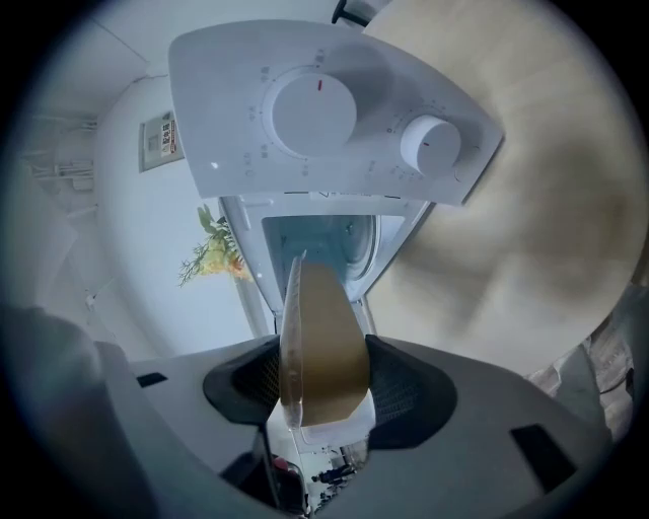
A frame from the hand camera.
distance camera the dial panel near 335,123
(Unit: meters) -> 0.059
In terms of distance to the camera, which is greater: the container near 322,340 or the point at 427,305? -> point at 427,305
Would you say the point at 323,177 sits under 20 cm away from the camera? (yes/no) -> yes
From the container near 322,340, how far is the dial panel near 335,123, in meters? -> 0.116
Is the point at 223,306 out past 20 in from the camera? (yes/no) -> yes
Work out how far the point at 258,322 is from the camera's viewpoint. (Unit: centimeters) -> 166.1
